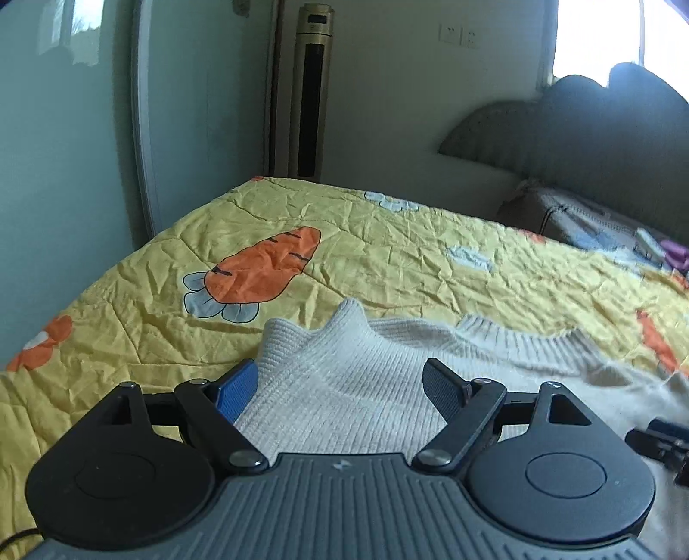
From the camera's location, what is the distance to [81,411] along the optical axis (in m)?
0.17

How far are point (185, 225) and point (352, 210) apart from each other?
27.3 centimetres

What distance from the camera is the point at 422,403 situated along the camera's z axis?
0.669 ft

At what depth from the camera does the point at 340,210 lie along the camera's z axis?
0.53m

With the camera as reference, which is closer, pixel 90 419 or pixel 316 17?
pixel 90 419

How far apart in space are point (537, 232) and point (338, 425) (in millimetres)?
1069

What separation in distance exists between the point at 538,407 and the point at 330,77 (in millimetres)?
1382

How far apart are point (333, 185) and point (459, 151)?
567mm

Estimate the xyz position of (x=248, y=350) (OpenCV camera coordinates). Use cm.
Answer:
(-7.7, 5.3, 25.8)

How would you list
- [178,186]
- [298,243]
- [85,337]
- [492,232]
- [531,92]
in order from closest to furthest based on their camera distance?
[85,337]
[298,243]
[492,232]
[178,186]
[531,92]

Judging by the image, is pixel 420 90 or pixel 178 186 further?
pixel 420 90

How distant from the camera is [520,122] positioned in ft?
3.50

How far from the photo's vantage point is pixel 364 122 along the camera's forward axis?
3.986ft

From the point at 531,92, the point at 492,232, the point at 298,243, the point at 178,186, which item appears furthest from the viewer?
the point at 531,92

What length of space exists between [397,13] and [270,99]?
671 millimetres

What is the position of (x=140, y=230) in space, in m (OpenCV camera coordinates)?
(-0.542, -0.152, 0.741)

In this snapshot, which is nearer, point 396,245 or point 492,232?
point 396,245

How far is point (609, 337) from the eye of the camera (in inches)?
12.43

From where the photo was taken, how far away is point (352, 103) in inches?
46.36

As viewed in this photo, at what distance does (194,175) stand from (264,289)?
0.76 m

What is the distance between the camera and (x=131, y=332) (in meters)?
0.25

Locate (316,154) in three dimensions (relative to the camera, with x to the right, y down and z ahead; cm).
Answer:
(-9.2, -50.4, 116.3)

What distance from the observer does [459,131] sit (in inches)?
45.53
